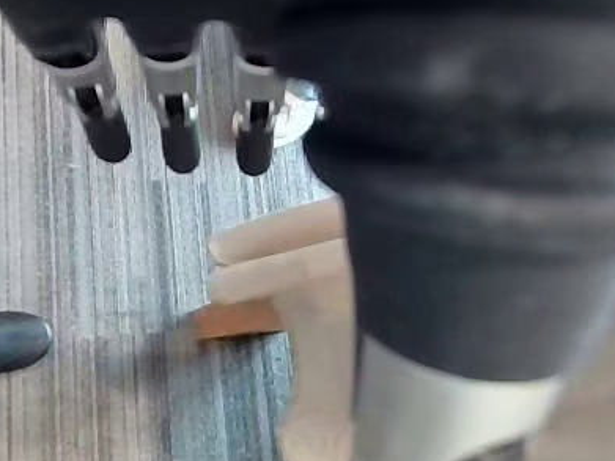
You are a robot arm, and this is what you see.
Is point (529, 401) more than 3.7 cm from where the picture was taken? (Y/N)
Y.
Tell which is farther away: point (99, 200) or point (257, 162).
point (99, 200)
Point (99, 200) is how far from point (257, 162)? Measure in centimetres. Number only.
45.3
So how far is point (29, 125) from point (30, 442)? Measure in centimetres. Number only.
35.9
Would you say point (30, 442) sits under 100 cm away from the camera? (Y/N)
Y.
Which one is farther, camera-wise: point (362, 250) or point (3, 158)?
point (3, 158)
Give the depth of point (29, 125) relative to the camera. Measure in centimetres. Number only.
53.4
